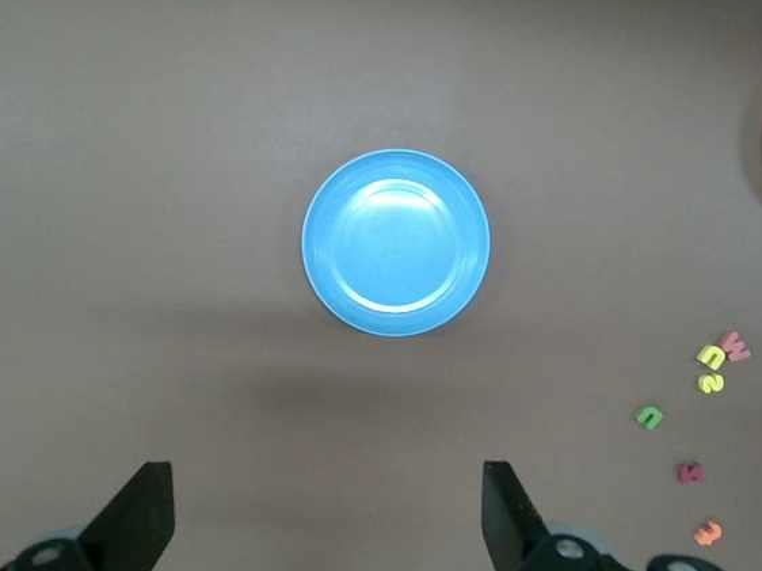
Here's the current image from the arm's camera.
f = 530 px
Question: Tell me how wide the blue plate is. Measure in metres. Round it.
Answer: Approx. 0.20 m

Question: How much distance separates the camera from the blue plate, in metres? Round it.
Answer: Approx. 0.57 m

